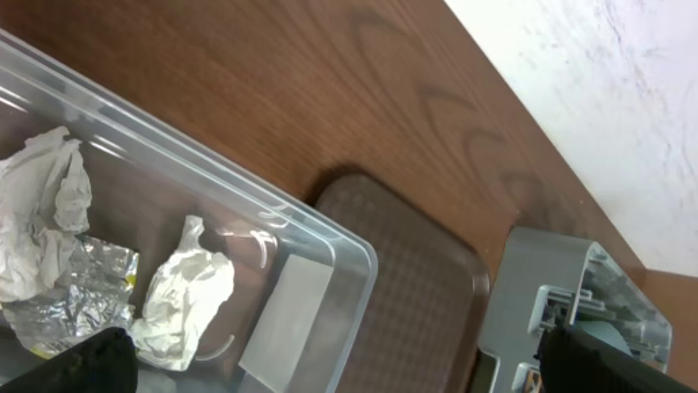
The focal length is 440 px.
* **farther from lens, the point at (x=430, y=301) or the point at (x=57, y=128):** The point at (x=430, y=301)
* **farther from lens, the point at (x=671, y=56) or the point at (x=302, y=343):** The point at (x=671, y=56)
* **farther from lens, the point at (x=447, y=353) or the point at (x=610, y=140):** The point at (x=610, y=140)
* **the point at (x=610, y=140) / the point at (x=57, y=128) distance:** 64 cm
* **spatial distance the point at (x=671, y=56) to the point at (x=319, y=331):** 43 cm
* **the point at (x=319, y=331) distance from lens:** 29 cm
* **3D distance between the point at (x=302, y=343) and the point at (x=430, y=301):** 23 cm
